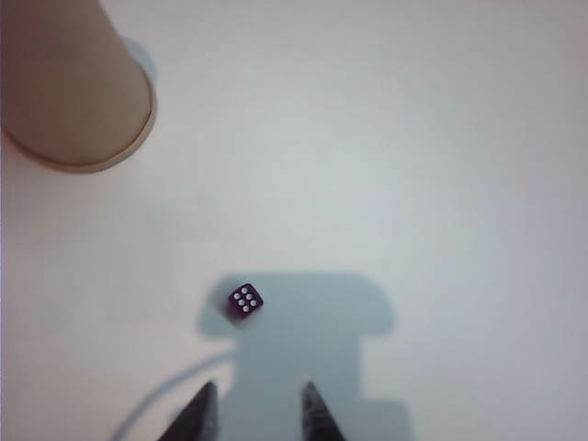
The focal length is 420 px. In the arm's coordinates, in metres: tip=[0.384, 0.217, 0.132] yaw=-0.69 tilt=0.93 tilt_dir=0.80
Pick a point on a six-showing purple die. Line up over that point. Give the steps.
Six-showing purple die: pixel (245, 300)
Spot straight below the gripper: (256, 382)
Offset right in the image ≈ -0.007 m
Offset up in the image ≈ 0.032 m
Image right, in the arm's axes = (cos(yaw), sin(yaw)) = (cos(-0.69), sin(-0.69)) = (0.771, -0.637)
Image up, in the arm's axes = (-sin(yaw), cos(yaw)) = (0.637, 0.771)
Move = offset right × image right + offset up × image up = -0.007 × (0.771, -0.637) + 0.032 × (0.637, 0.771) = (0.015, 0.029) m
Target = tip + move = (0.384, 0.217) + (0.015, 0.029) = (0.399, 0.246) m
Length of the move = √(0.015² + 0.029²) = 0.033 m
Already lined up (within 0.02 m)? 0.033 ≥ 0.02, so no
